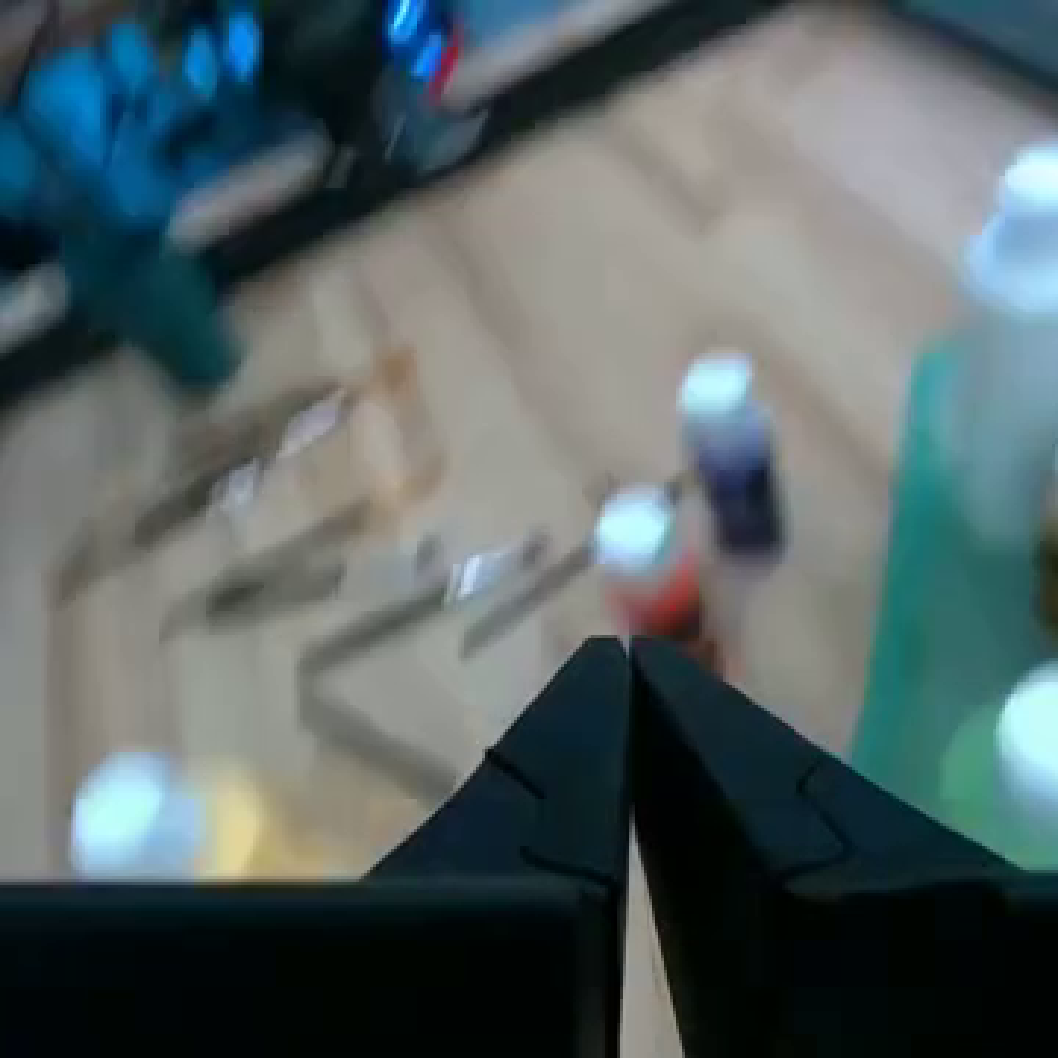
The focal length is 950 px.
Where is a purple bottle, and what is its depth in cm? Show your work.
Position in the image: (724, 415)
Opposite edges: (697, 466), (770, 444)
Span in the image = sqrt((770 - 697)^2 + (466 - 444)^2) = 76 px
True span: about 3.0 cm
Distance = focal length * true span / span in the image = 950 * 3.0 / 76 = 37.5 cm
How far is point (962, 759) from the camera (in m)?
0.21
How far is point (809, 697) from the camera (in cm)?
37.7
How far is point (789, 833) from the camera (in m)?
0.06
